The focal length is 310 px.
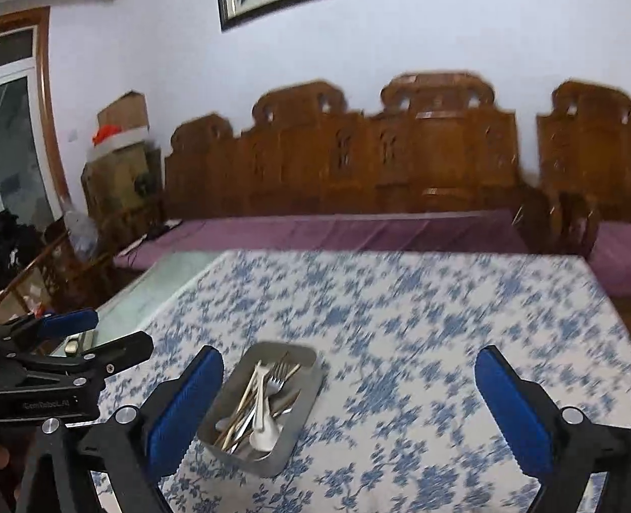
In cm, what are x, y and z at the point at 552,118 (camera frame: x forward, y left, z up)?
(98.3, -103.1, 63.3)

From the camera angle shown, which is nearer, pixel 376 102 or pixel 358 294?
pixel 358 294

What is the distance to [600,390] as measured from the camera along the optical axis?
0.938ft

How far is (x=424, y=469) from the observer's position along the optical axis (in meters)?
0.295

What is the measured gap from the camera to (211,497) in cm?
30.1

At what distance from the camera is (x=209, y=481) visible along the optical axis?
1.059 ft

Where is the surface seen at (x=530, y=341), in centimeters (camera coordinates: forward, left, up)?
(42.7, -36.7, -14.6)

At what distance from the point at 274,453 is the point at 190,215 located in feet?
6.119

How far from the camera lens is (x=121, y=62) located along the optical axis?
1.795 m

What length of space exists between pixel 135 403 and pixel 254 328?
11.67 inches

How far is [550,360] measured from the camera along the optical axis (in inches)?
14.80

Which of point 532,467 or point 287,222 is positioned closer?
point 532,467

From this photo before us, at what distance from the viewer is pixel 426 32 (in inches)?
42.59

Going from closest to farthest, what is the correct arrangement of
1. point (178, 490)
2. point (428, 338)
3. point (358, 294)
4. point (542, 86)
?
1. point (178, 490)
2. point (428, 338)
3. point (358, 294)
4. point (542, 86)

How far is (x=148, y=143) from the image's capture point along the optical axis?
2.008 metres

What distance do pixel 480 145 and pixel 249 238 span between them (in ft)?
3.705

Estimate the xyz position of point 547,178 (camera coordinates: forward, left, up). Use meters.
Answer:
(1.069, -1.017, 0.359)

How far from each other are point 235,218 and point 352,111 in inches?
34.43

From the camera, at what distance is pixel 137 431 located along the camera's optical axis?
2.64 inches

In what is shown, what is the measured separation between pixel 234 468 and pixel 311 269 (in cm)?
53.8

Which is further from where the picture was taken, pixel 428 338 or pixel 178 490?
pixel 428 338

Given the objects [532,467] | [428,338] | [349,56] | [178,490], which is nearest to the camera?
[532,467]

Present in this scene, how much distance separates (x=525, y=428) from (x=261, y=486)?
14.67 inches
